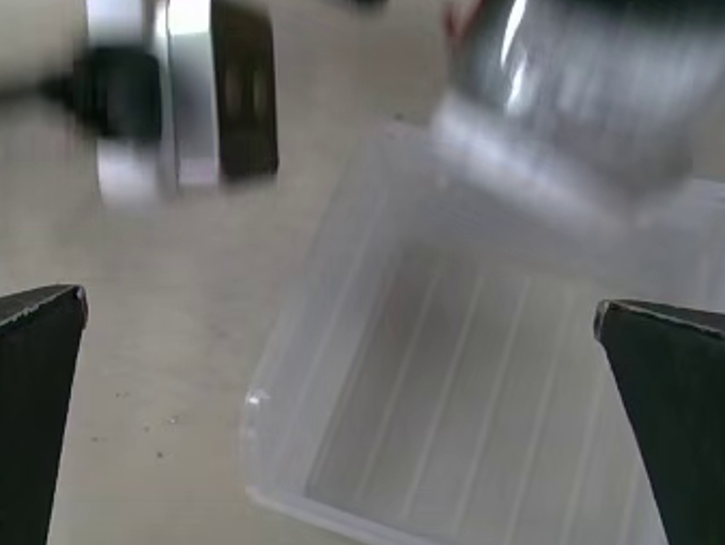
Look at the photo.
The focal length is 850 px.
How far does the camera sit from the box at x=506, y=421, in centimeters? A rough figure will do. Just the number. 25
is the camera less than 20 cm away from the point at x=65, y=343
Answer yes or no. yes
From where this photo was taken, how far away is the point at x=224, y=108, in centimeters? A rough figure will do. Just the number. 15
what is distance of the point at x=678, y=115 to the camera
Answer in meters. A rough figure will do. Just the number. 0.15
